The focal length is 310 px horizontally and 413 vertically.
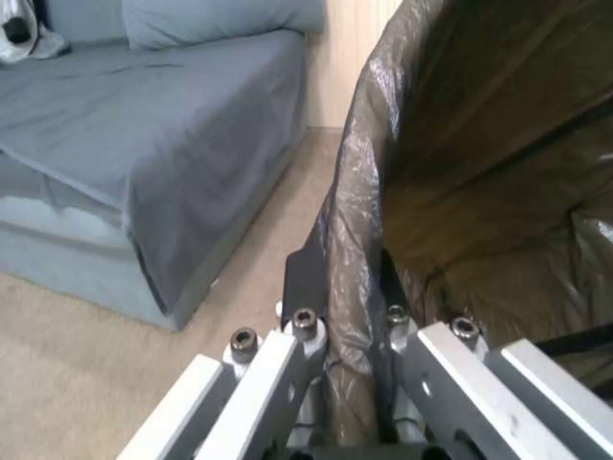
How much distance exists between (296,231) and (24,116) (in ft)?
2.084

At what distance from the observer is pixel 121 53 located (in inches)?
40.12

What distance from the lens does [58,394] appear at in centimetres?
56.1

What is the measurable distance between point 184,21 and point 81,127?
18.73 inches

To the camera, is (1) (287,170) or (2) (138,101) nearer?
(2) (138,101)

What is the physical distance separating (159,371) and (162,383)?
0.025 m

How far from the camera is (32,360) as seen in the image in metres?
0.621

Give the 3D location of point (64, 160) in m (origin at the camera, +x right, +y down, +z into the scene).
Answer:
(-0.388, -0.089, 0.498)

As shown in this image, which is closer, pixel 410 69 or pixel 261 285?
pixel 410 69

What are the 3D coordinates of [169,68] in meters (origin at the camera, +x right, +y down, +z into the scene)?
(-0.362, -0.329, 0.825)

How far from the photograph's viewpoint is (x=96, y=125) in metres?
0.595

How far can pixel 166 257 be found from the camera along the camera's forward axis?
51.1cm

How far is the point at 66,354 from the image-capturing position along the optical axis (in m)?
0.620

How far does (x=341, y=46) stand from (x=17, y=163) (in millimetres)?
880

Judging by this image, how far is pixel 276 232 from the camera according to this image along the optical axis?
843 mm

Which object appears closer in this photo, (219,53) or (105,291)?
(105,291)

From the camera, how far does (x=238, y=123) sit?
67.5 centimetres

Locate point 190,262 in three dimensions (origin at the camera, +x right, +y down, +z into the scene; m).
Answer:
(-0.209, 0.038, 0.566)

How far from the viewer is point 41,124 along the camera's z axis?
63.2cm

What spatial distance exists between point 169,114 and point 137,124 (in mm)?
58

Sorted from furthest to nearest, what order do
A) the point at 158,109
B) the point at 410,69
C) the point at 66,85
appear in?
the point at 66,85 → the point at 158,109 → the point at 410,69

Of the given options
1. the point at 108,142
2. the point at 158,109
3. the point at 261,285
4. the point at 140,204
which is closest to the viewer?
the point at 140,204

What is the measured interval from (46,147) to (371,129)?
0.651 m
